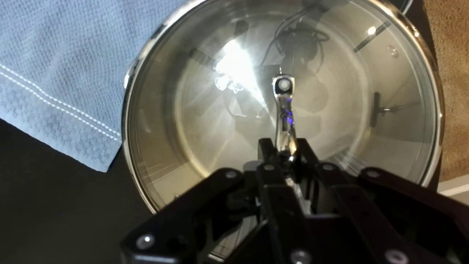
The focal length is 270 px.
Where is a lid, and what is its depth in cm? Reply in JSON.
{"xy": [344, 44], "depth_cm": 28.0}
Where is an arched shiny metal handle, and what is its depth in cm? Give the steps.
Pixel: (284, 81)
Edges: (283, 74), (286, 161)
Size in the image = √((286 - 283)² + (161 - 74)²) = 87 px
Real size ≈ 5.6 cm
Depth = focal length × real size / size in the image = 270 × 5.6 / 87 = 17.4 cm
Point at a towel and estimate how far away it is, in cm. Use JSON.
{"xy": [72, 40], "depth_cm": 30.4}
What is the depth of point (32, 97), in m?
0.33
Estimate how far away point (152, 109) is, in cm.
27.3
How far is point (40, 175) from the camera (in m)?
0.37
